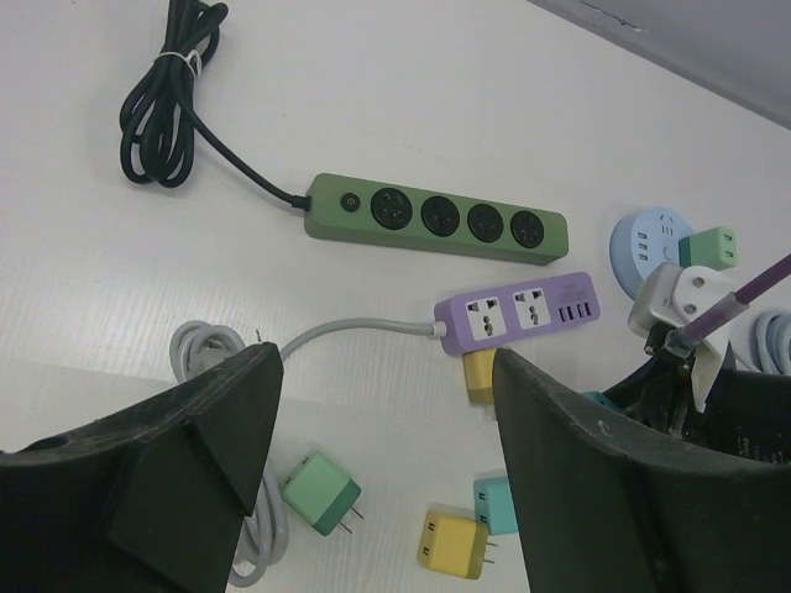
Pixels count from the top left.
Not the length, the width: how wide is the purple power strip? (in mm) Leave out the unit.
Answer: 48
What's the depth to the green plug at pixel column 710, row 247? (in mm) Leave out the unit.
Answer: 488
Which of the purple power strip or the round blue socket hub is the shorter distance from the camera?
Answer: purple power strip
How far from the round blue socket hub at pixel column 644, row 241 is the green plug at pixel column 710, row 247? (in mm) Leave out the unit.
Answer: 62
